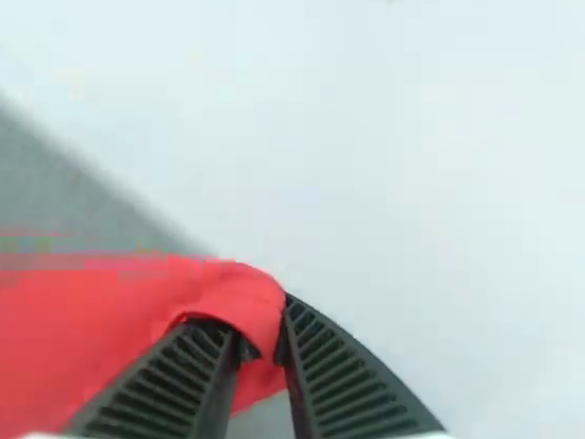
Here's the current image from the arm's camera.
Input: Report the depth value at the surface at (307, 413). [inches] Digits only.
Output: 3.5
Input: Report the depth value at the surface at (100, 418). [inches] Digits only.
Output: 3.2
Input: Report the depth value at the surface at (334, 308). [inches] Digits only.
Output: 23.3
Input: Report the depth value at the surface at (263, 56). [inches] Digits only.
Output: 17.9
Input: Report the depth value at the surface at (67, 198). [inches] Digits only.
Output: 21.2
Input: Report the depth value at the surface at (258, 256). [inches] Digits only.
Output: 22.4
